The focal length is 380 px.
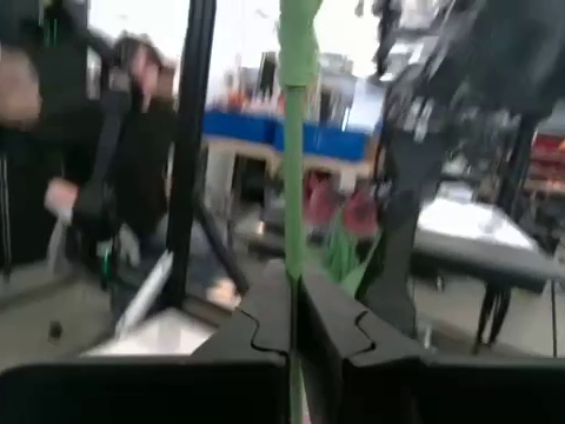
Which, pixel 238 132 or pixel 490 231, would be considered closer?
pixel 490 231

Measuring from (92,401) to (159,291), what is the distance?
0.672 meters

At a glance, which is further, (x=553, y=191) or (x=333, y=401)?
(x=553, y=191)

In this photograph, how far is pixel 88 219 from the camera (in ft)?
2.447

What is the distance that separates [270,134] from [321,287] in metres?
2.242

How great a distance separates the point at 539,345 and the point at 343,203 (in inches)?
113.33

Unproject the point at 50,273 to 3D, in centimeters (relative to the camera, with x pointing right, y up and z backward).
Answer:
(-157.5, -41.9, -245.0)

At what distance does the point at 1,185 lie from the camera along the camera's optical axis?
7.196 ft

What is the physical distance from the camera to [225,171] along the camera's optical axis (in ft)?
9.559

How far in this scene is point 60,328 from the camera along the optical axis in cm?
193.0

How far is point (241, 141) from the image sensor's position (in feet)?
7.592

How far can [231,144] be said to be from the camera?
2327mm

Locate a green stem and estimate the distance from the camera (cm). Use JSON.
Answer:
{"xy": [294, 140], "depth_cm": 9.3}

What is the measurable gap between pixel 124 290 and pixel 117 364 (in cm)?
78.1

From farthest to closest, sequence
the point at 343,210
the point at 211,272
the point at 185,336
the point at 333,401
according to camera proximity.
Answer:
1. the point at 211,272
2. the point at 185,336
3. the point at 343,210
4. the point at 333,401

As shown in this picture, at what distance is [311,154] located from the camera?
7.147 ft

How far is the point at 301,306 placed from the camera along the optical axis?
0.085 meters

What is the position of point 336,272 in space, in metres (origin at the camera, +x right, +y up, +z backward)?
(0.058, -0.067, -0.426)
